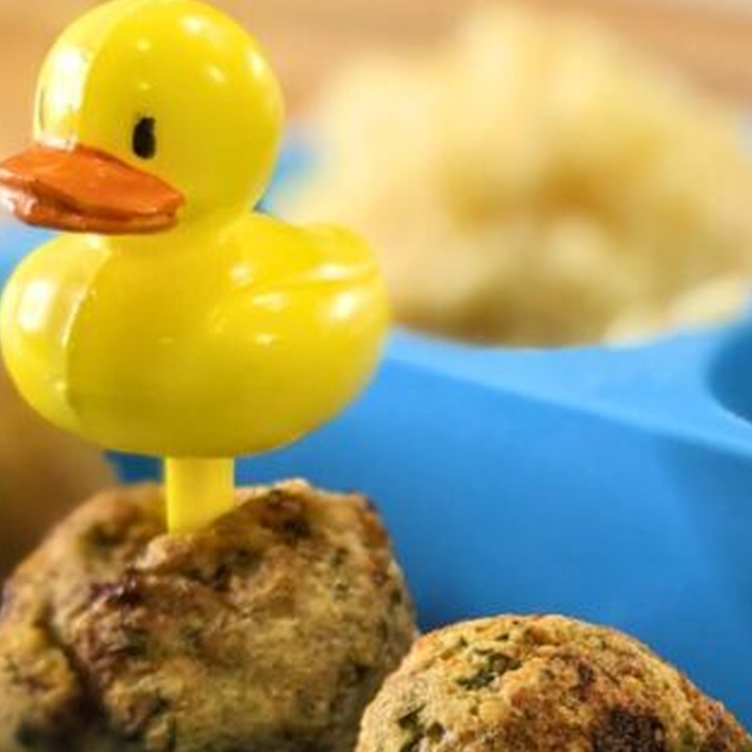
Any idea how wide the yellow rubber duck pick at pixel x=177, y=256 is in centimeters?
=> About 2.1 centimeters.
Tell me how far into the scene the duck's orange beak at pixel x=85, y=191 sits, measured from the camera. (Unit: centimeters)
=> 20.1 centimeters from the camera.
